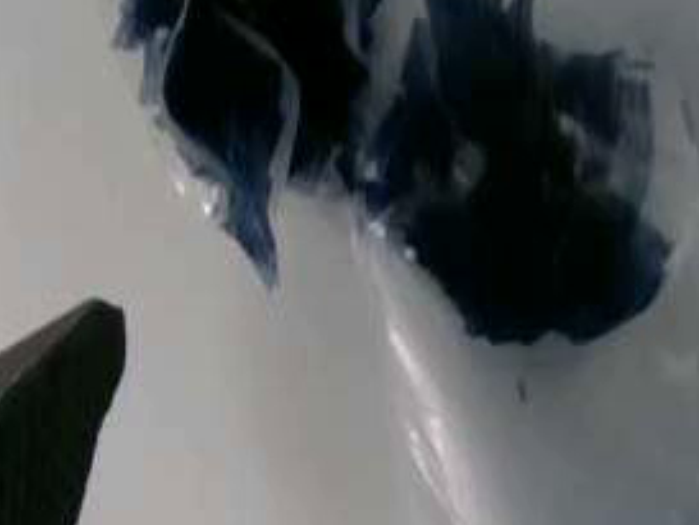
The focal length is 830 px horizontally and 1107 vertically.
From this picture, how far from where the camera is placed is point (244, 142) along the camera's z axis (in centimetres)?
15.3

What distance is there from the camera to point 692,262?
0.422 ft

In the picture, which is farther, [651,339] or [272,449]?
[272,449]

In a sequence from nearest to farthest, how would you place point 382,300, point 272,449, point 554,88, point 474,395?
1. point 554,88
2. point 474,395
3. point 382,300
4. point 272,449

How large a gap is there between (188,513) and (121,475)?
3.1 centimetres

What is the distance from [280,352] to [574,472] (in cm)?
9.3

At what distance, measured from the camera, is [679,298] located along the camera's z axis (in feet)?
0.436

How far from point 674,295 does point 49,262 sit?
0.199m

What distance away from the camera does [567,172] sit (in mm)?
135

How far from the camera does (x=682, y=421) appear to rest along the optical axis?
0.140 m

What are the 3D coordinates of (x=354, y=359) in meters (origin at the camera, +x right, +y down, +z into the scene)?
(0.001, 0.018, 0.204)

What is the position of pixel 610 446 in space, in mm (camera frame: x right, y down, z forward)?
(47, 25, 145)

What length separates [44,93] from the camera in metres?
0.239

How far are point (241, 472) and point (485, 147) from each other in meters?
0.133

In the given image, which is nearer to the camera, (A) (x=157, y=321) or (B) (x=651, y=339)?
(B) (x=651, y=339)

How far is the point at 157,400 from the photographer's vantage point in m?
0.258

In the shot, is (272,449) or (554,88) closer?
(554,88)

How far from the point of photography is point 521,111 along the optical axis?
5.36 inches

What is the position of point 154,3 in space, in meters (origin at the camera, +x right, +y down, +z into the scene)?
(-0.037, -0.037, 0.161)

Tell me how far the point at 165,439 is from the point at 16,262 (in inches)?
2.67

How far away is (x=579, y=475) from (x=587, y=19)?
6.0 centimetres

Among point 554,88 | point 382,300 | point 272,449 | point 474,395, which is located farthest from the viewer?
point 272,449

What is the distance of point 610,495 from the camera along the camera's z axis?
0.145 m
